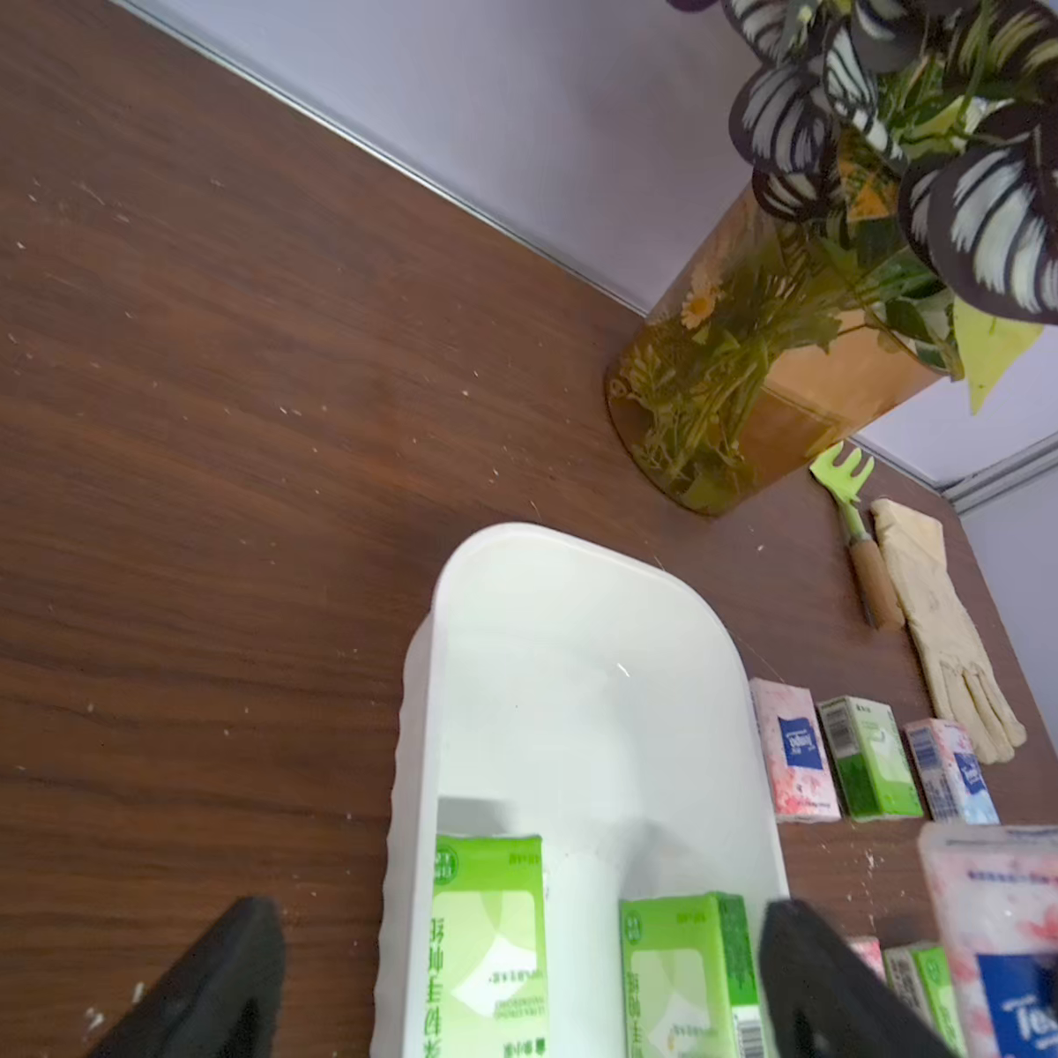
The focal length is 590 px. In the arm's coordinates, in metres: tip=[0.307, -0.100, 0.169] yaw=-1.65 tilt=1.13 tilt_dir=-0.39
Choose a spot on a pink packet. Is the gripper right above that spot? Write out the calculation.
Pink packet: at (1037, 890)
Going straight down, the gripper lands at: (292, 948)
Gap right in the picture: about 0.152 m
Gap up in the picture: about 0.010 m
Picture right, in the arm's axes = (cos(yaw), sin(yaw)) = (cos(-1.65), sin(-1.65)) = (-0.079, -0.997)
Picture up, in the arm's axes = (-sin(yaw), cos(yaw)) = (0.997, -0.079)
Move = gap right * picture right + gap up * picture up = 0.152 * (-0.079, -0.997) + 0.010 * (0.997, -0.079) = (-0.002, -0.152) m
New position = tip + move = (0.307, -0.100) + (-0.002, -0.152) = (0.305, -0.252) m
Length of the move = sqrt((-0.002)^2 + (-0.152)^2) = 0.152 m
Lined up (within 0.02 m)? 0.152 >= 0.02, so no
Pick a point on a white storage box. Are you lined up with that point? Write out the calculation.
White storage box: at (577, 733)
Going straight down, the gripper lands at: (292, 948)
Gap right in the picture: about 0.121 m
Gap up in the picture: about 0.090 m
Picture right, in the arm's axes = (cos(yaw), sin(yaw)) = (cos(-1.65), sin(-1.65)) = (-0.079, -0.997)
Picture up, in the arm's axes = (-sin(yaw), cos(yaw)) = (0.997, -0.079)
Move = gap right * picture right + gap up * picture up = 0.121 * (-0.079, -0.997) + 0.090 * (0.997, -0.079) = (0.080, -0.128) m
New position = tip + move = (0.307, -0.100) + (0.080, -0.128) = (0.387, -0.228) m
Length of the move = sqrt(0.080^2 + (-0.128)^2) = 0.151 m
Lined up (within 0.02 m)? 0.151 >= 0.02, so no
